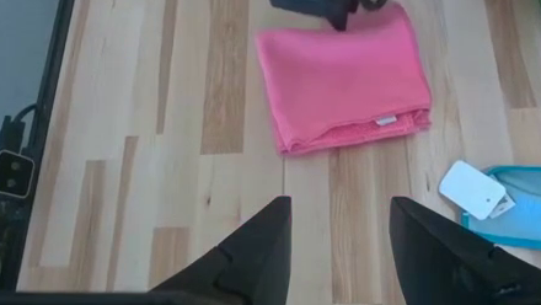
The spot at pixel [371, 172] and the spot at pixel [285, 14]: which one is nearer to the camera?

the spot at pixel [371, 172]

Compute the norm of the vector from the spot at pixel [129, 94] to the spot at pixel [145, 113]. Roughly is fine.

~0.03 m

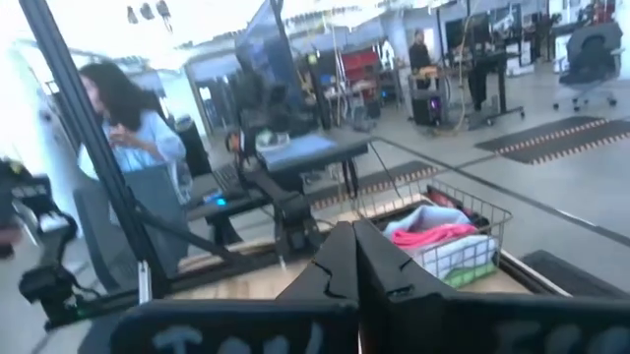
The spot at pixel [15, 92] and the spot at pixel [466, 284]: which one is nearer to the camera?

the spot at pixel [466, 284]

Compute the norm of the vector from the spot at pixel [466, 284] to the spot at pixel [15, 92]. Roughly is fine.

~4.54 m

